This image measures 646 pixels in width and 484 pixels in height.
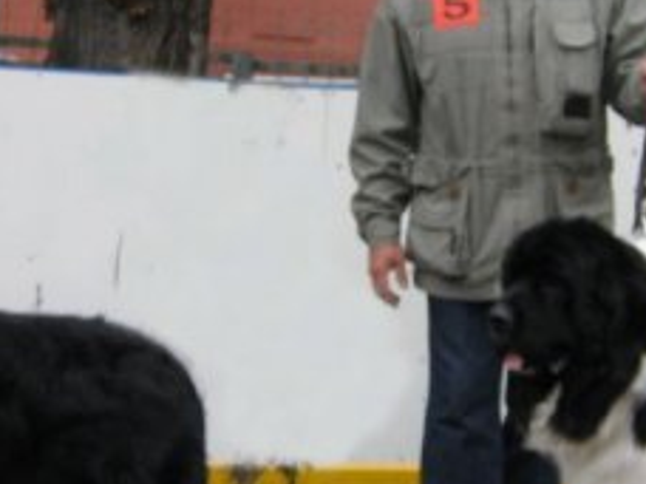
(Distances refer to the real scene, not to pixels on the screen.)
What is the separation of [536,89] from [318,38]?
99.0 feet

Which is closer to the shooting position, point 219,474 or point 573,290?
point 573,290

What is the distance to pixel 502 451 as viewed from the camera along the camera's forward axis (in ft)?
19.2

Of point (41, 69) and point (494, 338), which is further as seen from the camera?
point (41, 69)

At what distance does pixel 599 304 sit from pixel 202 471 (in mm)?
1150

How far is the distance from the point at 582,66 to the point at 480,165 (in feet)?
1.33

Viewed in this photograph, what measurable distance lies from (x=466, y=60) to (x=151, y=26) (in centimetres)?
230

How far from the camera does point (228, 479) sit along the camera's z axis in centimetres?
727

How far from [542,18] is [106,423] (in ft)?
6.31

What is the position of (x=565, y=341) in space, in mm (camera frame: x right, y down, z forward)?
(627, 257, 5161)

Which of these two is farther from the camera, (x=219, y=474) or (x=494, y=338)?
(x=219, y=474)

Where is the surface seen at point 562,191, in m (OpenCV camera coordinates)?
(0.69, -0.15, 5.73)

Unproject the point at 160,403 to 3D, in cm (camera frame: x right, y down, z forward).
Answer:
(-38, 38, 467)

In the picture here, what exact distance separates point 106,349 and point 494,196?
1474 mm

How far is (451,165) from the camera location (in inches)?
227

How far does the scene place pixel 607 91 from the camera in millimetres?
5823

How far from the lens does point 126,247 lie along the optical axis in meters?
7.24

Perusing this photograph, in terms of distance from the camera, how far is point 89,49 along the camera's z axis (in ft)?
25.5

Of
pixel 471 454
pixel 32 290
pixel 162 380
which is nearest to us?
pixel 162 380

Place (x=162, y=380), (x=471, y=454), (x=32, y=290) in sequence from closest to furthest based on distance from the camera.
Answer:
(x=162, y=380) → (x=471, y=454) → (x=32, y=290)

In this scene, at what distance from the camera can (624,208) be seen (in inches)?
294

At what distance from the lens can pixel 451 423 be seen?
576cm

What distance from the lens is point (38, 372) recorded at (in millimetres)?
4620
